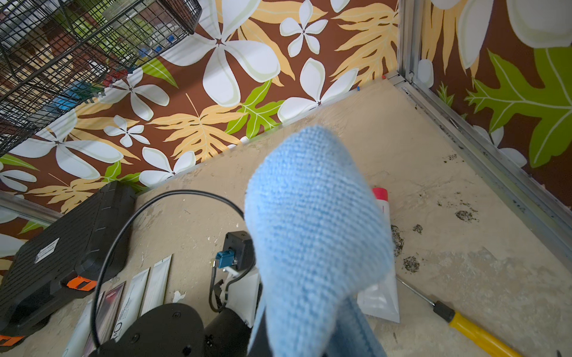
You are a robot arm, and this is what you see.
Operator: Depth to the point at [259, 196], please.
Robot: Roughly 2.8 inches.
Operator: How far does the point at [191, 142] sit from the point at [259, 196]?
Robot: Roughly 23.1 inches.
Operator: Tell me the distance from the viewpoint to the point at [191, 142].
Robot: Roughly 23.1 inches.
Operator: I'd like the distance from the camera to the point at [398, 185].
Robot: Roughly 13.1 inches.
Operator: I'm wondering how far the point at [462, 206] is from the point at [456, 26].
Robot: Roughly 11.4 inches.
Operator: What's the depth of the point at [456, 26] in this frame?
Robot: Roughly 13.4 inches.
